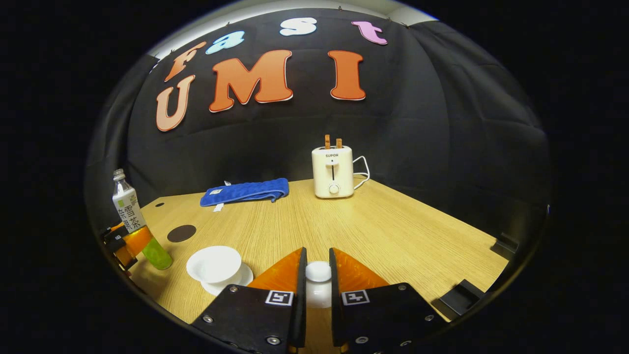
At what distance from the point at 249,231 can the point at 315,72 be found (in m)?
0.739

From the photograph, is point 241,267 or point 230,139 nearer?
point 241,267

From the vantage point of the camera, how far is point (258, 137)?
0.639 metres

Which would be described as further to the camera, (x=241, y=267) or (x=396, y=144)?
(x=396, y=144)

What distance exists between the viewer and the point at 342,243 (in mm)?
267

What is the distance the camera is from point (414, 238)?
9.42 inches

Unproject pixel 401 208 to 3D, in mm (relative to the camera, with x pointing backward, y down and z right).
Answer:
(-370, 82, 229)

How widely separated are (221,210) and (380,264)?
1.557 feet

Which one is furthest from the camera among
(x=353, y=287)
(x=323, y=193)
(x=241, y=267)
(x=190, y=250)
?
(x=323, y=193)

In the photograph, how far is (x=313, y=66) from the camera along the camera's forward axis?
54.3 cm

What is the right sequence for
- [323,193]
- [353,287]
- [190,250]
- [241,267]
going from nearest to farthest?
[353,287] → [241,267] → [190,250] → [323,193]

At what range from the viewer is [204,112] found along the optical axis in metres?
0.526

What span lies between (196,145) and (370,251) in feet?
2.629

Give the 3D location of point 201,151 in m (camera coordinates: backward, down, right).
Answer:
(-0.591, -0.157, -0.532)

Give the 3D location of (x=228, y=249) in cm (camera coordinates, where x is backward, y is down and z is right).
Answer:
(-17.2, 10.4, -11.7)

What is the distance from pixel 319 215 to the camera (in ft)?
1.304

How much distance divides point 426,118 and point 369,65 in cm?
41.5

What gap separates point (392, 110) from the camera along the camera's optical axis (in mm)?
661

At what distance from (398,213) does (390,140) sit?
1.696 ft

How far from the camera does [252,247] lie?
0.868ft

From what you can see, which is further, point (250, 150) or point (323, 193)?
point (250, 150)

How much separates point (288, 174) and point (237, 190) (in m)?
0.258

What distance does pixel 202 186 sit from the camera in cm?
65.1
